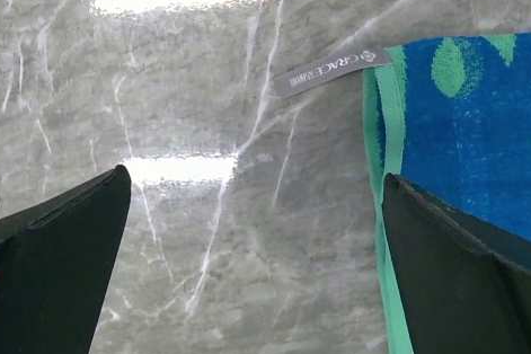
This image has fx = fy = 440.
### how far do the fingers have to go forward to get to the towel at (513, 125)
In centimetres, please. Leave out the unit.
7.1

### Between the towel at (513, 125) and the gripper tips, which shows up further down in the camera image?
the gripper tips

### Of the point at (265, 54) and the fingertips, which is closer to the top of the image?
the point at (265, 54)

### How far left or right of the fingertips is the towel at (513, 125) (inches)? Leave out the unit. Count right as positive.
+5.3

